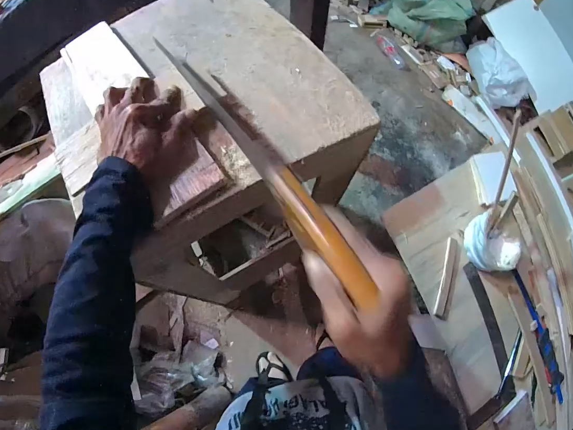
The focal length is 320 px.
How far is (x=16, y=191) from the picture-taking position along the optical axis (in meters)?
0.997

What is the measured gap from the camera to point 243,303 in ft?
4.183

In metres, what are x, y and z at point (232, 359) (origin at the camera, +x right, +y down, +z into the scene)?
(-0.205, 0.569, 1.170)

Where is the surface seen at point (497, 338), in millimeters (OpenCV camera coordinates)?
(348, 175, 405)

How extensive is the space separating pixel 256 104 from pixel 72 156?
23.9cm

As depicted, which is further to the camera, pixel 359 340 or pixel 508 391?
pixel 508 391

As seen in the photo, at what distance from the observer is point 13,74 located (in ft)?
3.584

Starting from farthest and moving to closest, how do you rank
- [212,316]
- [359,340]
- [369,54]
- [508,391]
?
[369,54] > [212,316] > [508,391] > [359,340]

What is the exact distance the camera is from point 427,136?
1.513 metres

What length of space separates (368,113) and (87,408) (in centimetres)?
44.7

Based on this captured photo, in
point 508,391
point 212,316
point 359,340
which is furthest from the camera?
point 212,316

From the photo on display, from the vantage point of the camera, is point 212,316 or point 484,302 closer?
point 484,302

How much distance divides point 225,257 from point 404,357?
1.134 metres

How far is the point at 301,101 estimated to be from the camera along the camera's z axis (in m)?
0.394

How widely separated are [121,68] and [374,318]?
17.63 inches

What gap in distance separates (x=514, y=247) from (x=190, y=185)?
1.539 ft

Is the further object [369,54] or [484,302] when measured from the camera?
[369,54]

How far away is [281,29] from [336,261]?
380 millimetres

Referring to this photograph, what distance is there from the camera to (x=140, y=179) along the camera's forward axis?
0.300m

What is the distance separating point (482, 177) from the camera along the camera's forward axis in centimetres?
44.6

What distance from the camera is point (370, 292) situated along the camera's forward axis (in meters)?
0.225

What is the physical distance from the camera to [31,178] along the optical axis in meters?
1.035

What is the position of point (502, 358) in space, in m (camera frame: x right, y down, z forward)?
(0.364, 0.208, 0.396)
